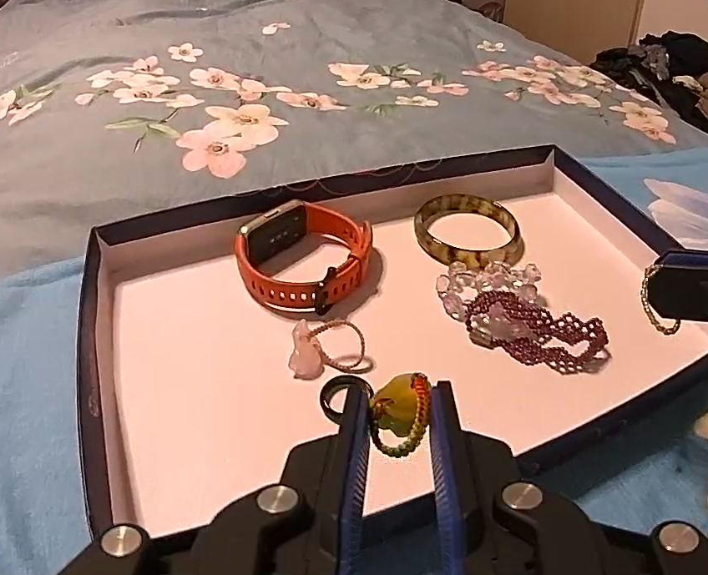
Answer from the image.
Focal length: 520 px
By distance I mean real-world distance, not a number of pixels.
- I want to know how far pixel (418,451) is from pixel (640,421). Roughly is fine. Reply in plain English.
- Best guess: 4 inches.
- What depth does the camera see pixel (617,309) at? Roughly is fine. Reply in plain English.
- Approximately 10 inches.
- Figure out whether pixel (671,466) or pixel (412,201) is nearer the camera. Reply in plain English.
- Going with pixel (671,466).
